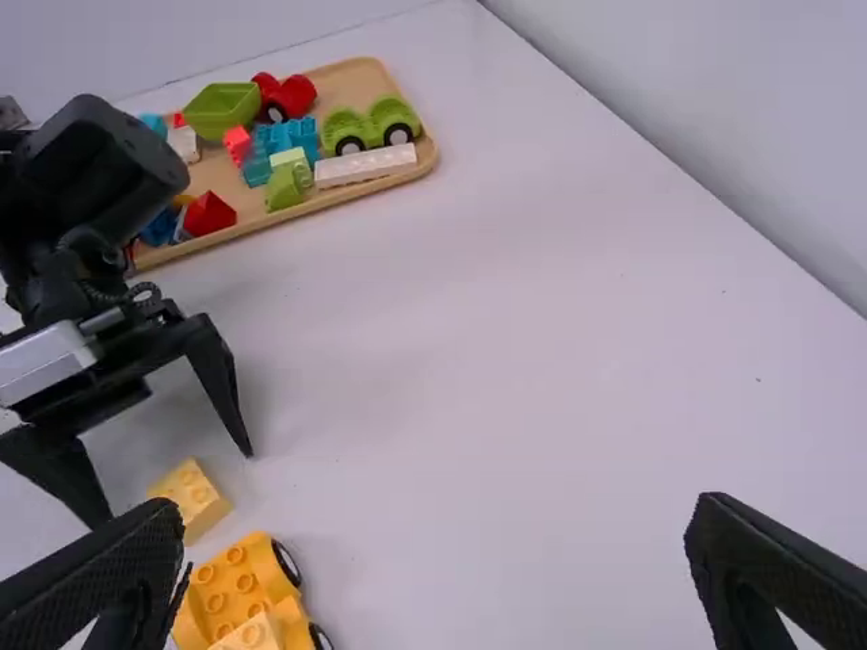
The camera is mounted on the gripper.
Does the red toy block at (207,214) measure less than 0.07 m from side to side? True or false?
True.
